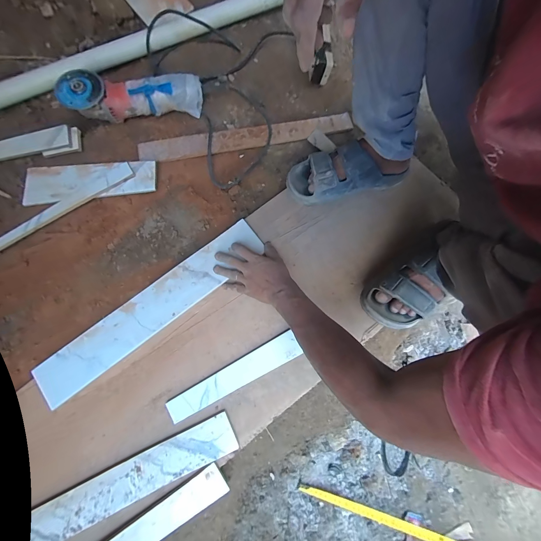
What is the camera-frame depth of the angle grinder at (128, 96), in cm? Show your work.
Edges: (54, 94), (203, 100)
Physical size parallel to the image plane ~ 32.6 cm
Size in the image = sqrt((203 - 54)**2 + (100 - 94)**2) = 149 px
Focal length ~ 270 px
Distance from the camera = focal length * physical size / size in the image = 270 * 32.6 / 149 = 59.1 cm
